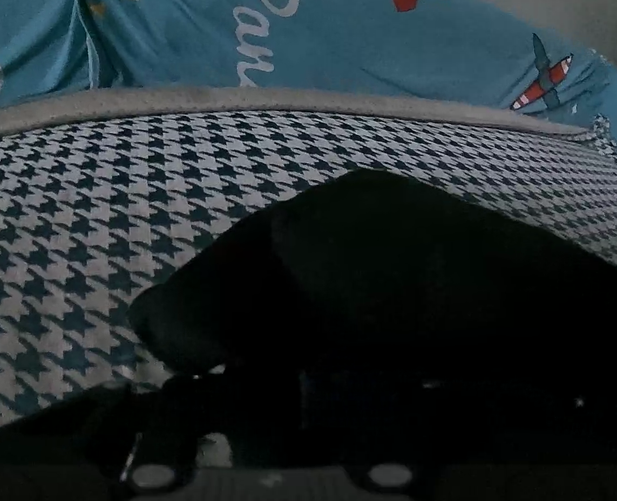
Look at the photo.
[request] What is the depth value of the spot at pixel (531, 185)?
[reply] 364mm
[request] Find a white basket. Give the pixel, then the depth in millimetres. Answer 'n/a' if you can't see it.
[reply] n/a
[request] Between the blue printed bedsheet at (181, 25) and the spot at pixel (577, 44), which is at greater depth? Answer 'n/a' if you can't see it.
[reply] the spot at pixel (577, 44)
